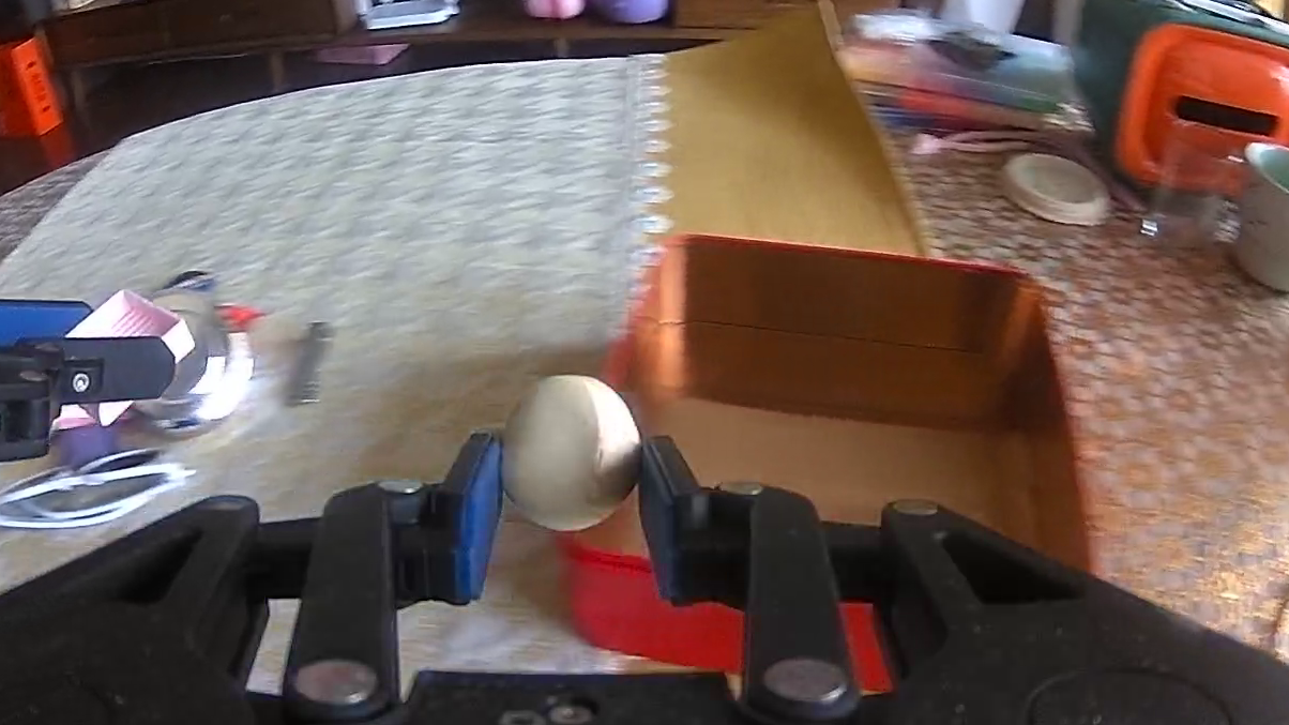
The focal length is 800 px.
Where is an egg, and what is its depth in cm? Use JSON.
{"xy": [569, 446], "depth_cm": 13.7}
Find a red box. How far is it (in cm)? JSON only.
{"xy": [860, 383], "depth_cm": 36.4}
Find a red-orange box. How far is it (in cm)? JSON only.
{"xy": [3, 84], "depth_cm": 202.3}
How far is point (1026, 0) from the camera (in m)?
1.550
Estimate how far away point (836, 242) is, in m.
0.465
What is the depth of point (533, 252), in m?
0.484
